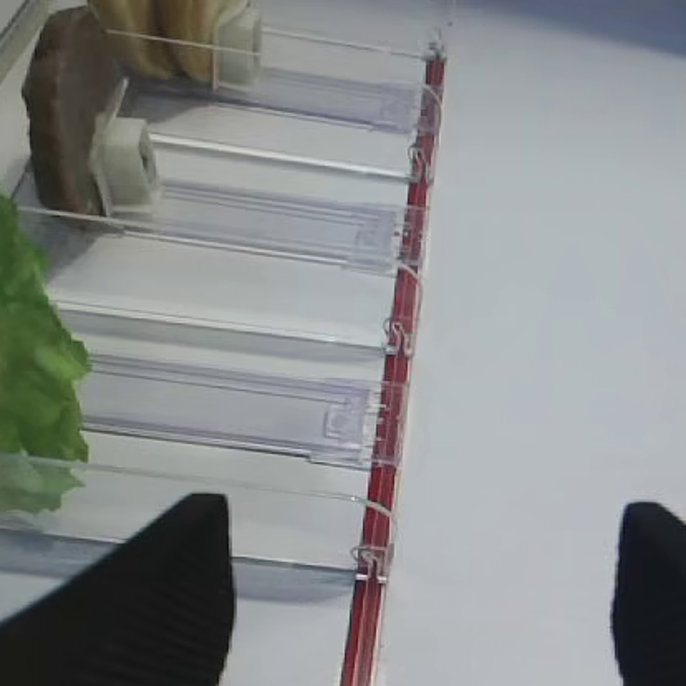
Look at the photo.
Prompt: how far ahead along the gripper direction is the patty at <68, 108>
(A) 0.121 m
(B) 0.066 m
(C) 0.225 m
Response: C

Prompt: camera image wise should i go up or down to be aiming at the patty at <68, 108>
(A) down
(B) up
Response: B

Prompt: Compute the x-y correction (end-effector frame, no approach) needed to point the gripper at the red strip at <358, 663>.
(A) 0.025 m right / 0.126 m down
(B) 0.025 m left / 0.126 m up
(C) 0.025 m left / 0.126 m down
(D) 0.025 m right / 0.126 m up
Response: C

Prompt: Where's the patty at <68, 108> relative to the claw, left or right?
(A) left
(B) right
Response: A

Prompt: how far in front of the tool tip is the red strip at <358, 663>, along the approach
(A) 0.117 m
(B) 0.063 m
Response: A

